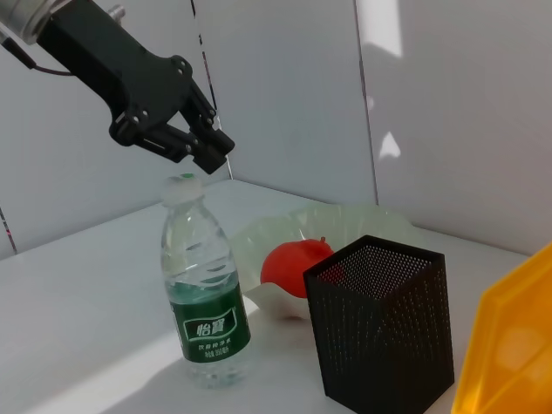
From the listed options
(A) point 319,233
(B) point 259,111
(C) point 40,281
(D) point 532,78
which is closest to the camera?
(D) point 532,78

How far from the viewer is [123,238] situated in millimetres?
836

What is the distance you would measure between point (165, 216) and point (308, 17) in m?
0.404

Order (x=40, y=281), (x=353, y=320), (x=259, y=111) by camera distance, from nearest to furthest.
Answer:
(x=353, y=320) → (x=40, y=281) → (x=259, y=111)

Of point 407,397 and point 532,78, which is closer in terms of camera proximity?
point 407,397

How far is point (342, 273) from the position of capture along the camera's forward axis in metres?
0.404

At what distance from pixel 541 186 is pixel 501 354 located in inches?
11.25

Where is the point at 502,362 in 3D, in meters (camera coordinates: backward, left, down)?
(-0.298, -0.127, 0.087)

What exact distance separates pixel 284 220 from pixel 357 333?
0.299 meters

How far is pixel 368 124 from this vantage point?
0.686m

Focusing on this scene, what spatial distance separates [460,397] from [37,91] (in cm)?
78.0

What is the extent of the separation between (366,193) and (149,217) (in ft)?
1.274

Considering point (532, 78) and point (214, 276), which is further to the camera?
point (532, 78)

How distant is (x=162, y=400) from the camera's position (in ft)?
1.467

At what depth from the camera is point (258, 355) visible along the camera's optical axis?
19.02 inches

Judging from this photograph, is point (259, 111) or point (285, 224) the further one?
point (259, 111)

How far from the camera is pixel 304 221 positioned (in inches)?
25.29

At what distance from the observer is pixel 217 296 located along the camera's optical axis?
0.418m

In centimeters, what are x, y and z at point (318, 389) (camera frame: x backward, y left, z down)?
(-42.6, -3.4, 14.7)

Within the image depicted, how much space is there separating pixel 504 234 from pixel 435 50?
21.3 cm

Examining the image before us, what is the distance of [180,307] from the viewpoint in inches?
16.51

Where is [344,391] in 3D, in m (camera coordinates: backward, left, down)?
(-0.396, -0.051, 0.138)

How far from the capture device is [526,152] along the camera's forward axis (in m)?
0.524
